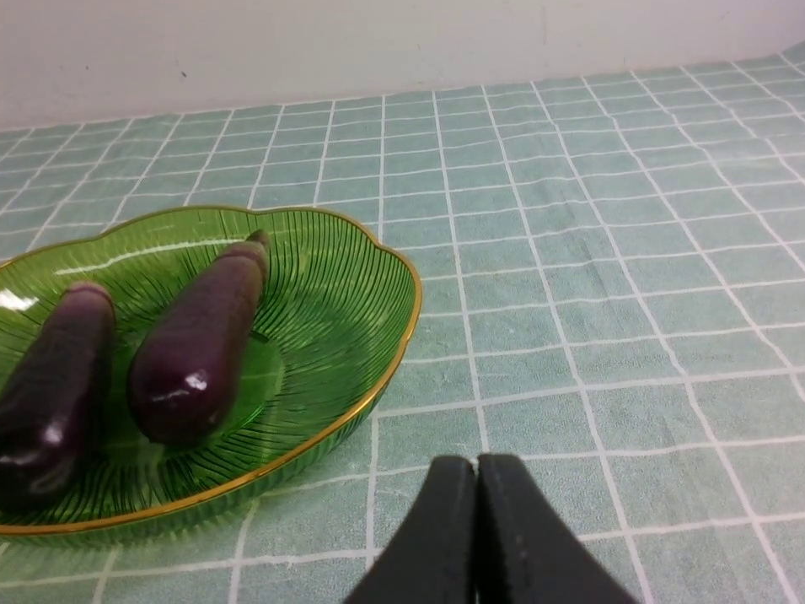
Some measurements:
What's the actual width across the glossy purple-black eggplant located at (40,428)? (Unit: m) 0.04 meters.
Say the depth of the green plate. (Unit: m) 0.42 meters.
Distance of the glossy purple-black eggplant located at (40,428) from the lens? (Unit: m) 0.31 meters.
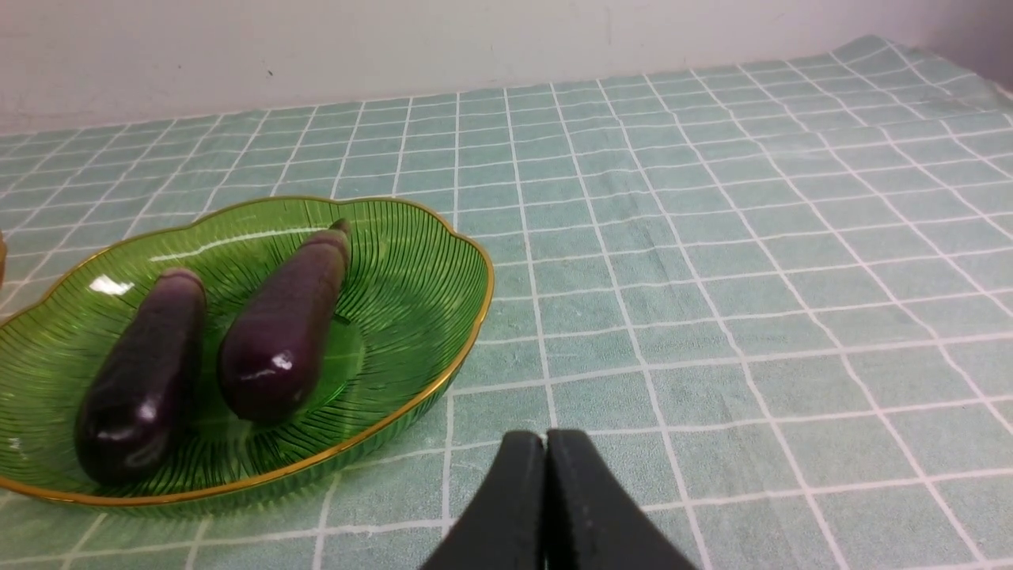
Say the depth of the glossy purple-black eggplant located at (138,397). (Unit: m) 0.31 meters.
Distance of the green plate from the lens? (Unit: m) 0.42 meters.
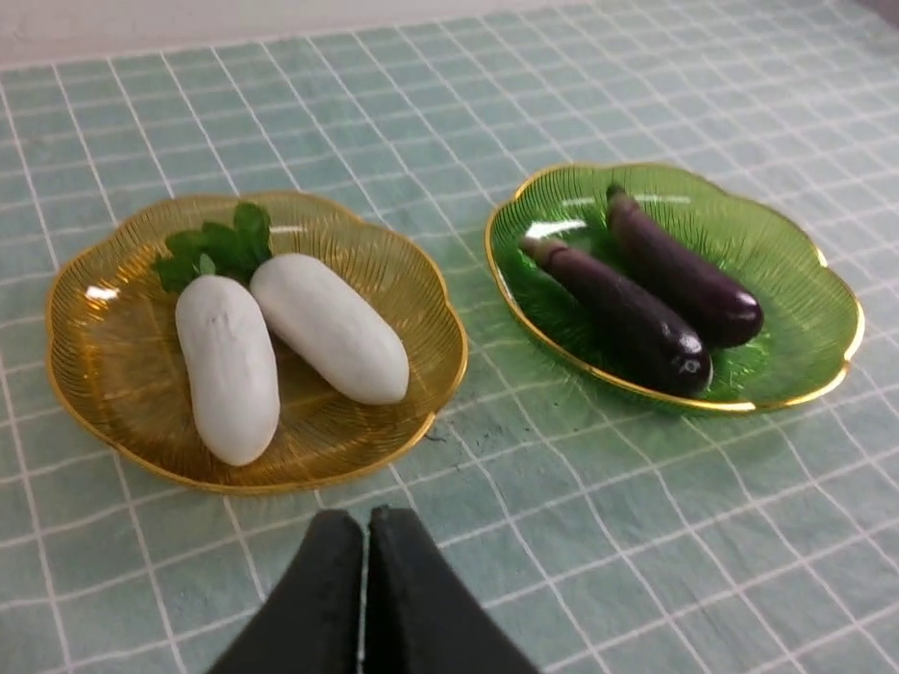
Say the depth of the amber plate located at (117,371). (Unit: m) 0.51 meters.
Distance of the green plate located at (788,366) from the lens? (Unit: m) 0.57 meters.
